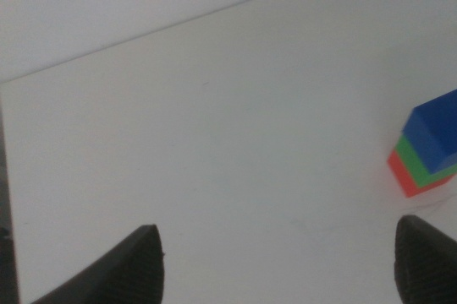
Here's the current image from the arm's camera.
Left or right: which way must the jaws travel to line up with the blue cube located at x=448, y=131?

Right.

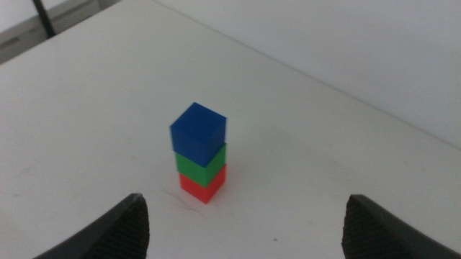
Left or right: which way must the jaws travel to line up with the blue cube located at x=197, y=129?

Left.

